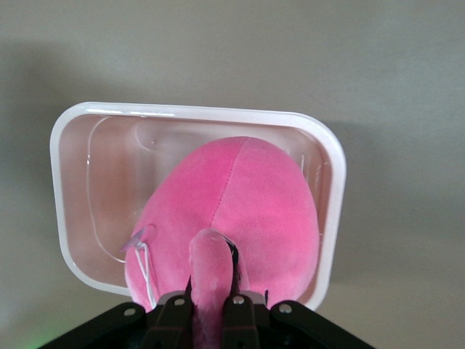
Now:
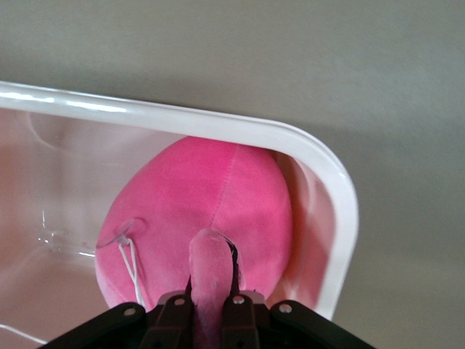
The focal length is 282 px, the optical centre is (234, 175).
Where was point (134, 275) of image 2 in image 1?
moved
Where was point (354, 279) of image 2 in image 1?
[371, 238]
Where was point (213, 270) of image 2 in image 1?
moved
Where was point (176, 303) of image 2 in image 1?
on the gripper
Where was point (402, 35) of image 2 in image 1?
[383, 55]
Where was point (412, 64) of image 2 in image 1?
[393, 73]
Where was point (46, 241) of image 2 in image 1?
hidden
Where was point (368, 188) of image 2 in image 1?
[373, 165]
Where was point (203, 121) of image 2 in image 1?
[254, 115]
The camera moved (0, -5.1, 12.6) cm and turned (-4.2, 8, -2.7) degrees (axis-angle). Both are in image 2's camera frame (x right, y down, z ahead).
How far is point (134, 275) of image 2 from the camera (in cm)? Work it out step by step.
Same point in image 1: it moved, so can't triangulate
Estimated depth: about 15.3 cm
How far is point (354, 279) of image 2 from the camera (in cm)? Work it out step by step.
Same point in image 1: (371, 238)
Lens distortion: small
With the camera's turn undone = (371, 238) rotated by (4.2, -8, 2.7) degrees = (321, 219)
Shift in y = 219 - 279 = -60 px
Pixels from centre = 219 - 175 = 44 px
Depth = (focal length * move down - pixels from centre * move ahead) / shift = (282 * (-5.1) - 44 * 12.6) / (-60) = (-1438.2 - 554.4) / (-60) = -1992.6 / (-60) = 33.2 cm
